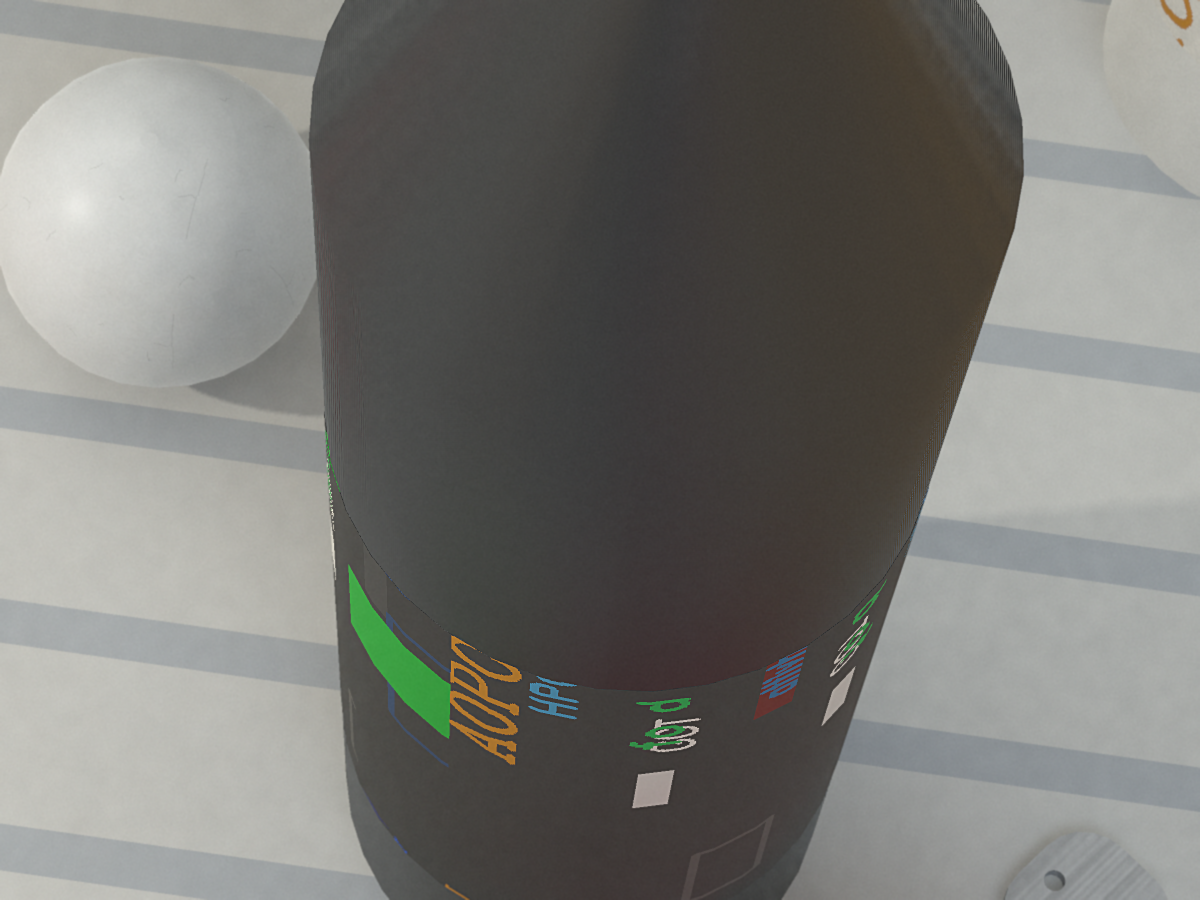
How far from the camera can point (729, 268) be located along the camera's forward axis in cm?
38.0

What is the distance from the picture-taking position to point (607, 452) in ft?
1.300

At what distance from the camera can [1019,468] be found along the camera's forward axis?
25.77 inches

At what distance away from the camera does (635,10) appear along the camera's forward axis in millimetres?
361

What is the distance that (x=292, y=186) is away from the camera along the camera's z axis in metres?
0.617

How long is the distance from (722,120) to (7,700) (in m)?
0.296

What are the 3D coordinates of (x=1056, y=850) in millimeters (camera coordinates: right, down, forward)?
(84, 74, 619)

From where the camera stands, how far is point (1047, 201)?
680 millimetres

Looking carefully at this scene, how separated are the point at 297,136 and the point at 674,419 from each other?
0.823 ft

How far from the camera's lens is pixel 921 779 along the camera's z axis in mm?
626

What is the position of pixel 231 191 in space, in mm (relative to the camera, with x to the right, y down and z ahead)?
(-66, -47, 607)

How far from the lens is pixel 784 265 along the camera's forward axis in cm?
38.2

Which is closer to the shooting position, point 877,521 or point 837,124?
point 837,124

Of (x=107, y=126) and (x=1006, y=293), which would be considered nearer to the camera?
(x=107, y=126)

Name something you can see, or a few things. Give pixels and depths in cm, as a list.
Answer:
- ball [158,222]: 60.2 cm

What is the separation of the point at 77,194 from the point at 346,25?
0.203 metres

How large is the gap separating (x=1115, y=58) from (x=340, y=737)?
211mm

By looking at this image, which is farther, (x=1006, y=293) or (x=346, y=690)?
(x=1006, y=293)
